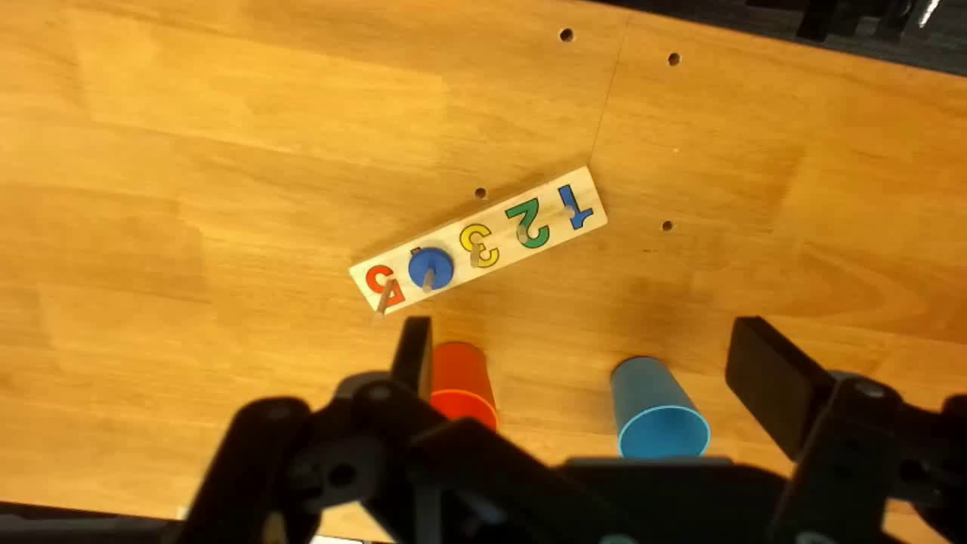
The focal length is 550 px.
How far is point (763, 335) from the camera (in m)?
0.14
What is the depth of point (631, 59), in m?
0.41
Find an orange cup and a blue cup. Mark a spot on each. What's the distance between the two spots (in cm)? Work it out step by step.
Orange cup: at (461, 394), depth ≈ 47.2 cm
Blue cup: at (662, 428), depth ≈ 50.9 cm
Offset in the image plane ≈ 18.7 cm
Depth offset = 50.9 − 47.2 = 3.7 cm
Distance = √(offset in the image plane² + depth offset²) = √(18.7² + 3.7²) = 19.1 cm
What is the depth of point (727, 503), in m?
0.09
